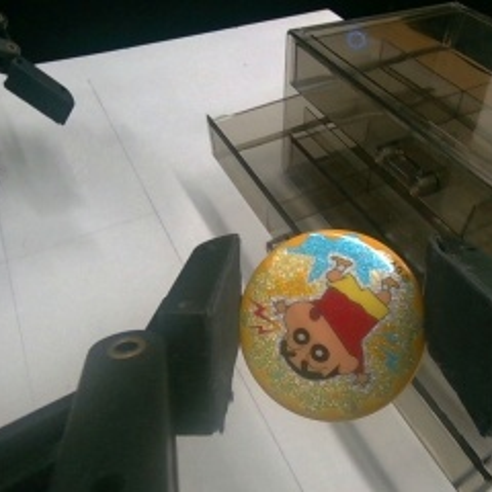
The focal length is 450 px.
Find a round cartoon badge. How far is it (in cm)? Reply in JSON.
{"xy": [333, 337], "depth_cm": 8.4}
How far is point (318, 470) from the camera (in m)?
0.193
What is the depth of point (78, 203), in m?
0.299
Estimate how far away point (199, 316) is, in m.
0.071
